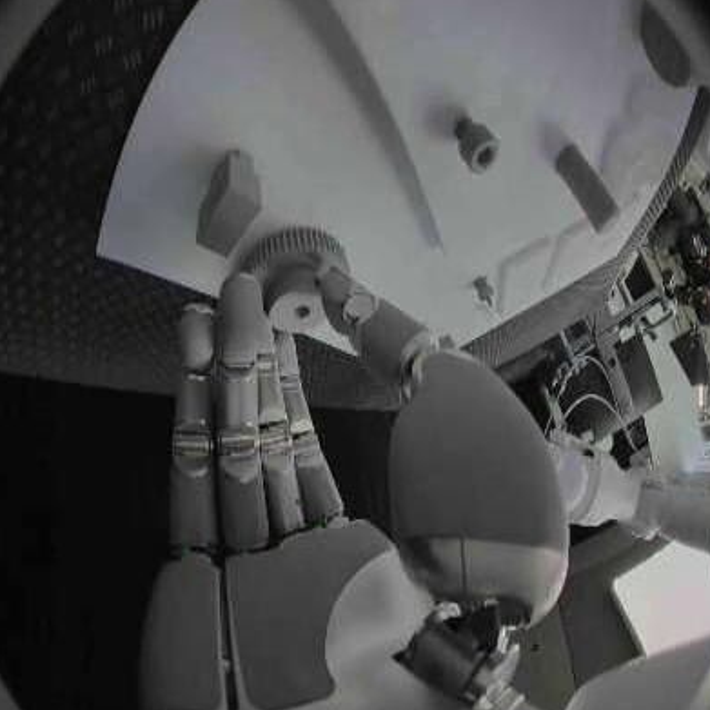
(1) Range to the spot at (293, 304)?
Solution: 11.8 cm
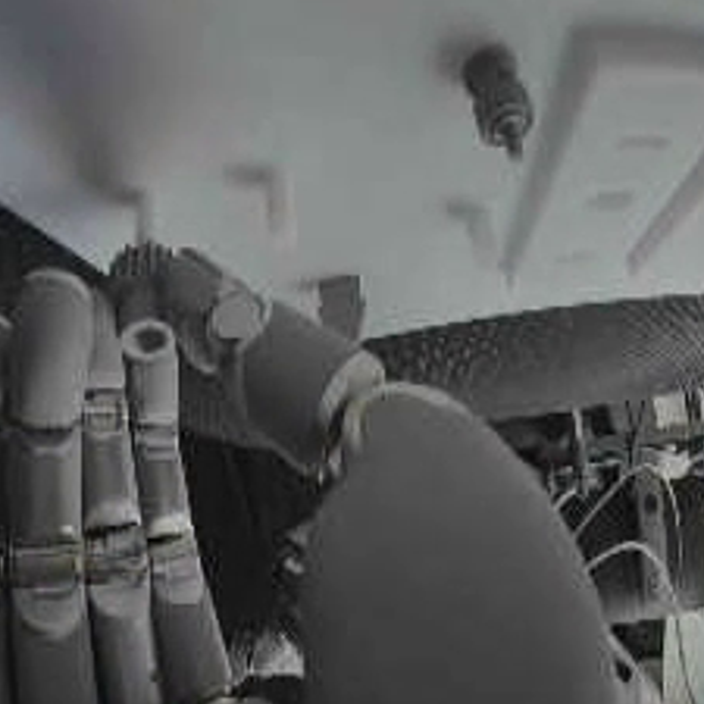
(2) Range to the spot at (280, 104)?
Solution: 10.5 cm
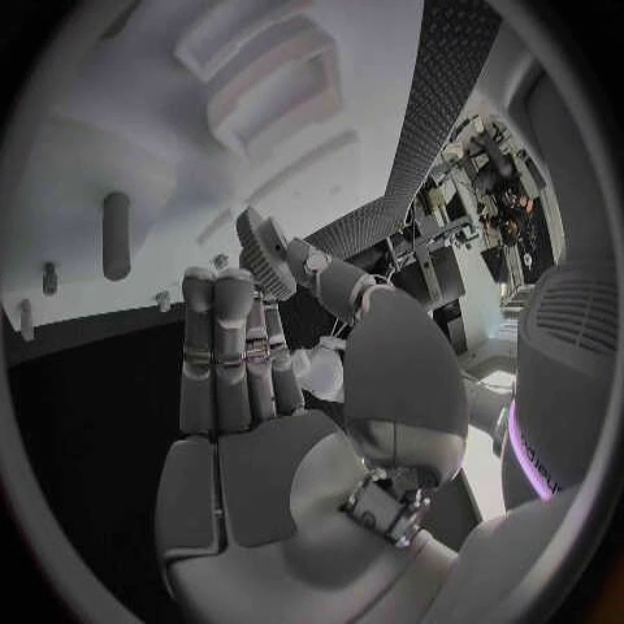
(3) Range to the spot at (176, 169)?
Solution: 7.9 cm
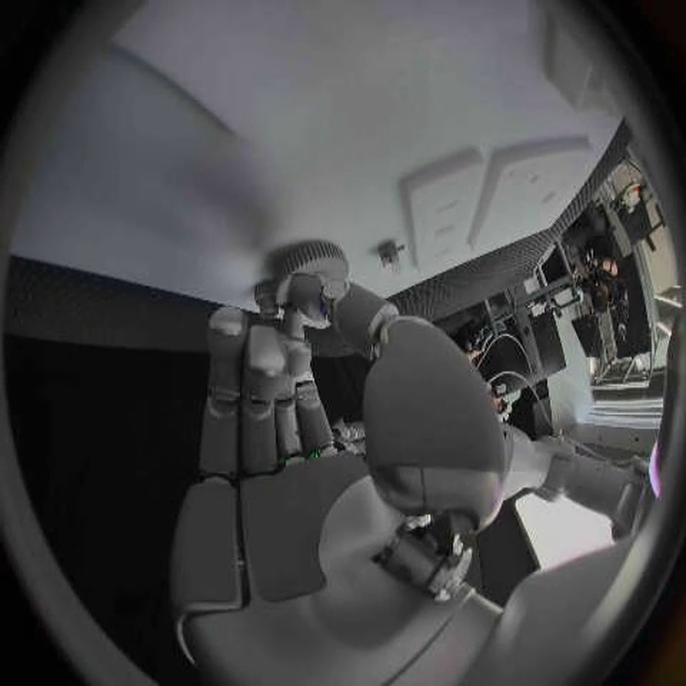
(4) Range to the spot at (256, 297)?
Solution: 14.7 cm
